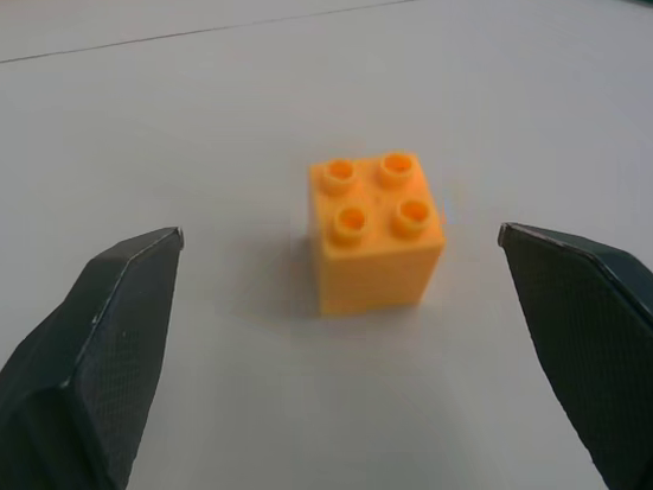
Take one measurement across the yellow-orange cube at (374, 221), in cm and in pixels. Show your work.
Actual span ≈ 4.3 cm
Opposite edges: (366, 159), (387, 306)
Apparent span = √((387 − 366)² + (306 − 159)²) = 148 px
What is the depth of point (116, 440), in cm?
6.4
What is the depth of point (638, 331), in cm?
6.2
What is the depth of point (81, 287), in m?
0.068
